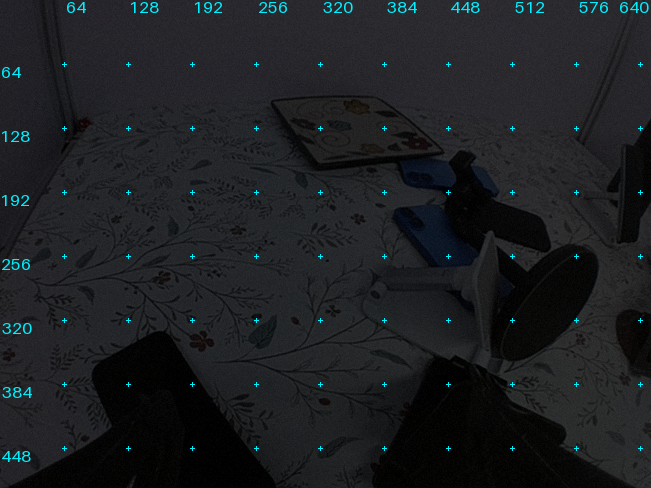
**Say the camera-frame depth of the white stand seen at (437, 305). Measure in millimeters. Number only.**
296

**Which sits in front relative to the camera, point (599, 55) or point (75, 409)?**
point (75, 409)

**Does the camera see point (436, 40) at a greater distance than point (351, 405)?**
yep

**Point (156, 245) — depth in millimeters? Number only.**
312

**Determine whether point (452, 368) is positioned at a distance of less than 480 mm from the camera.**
yep

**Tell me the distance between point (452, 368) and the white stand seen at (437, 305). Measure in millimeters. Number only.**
70

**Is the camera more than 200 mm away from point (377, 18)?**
yep

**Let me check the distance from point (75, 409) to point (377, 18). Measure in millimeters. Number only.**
657

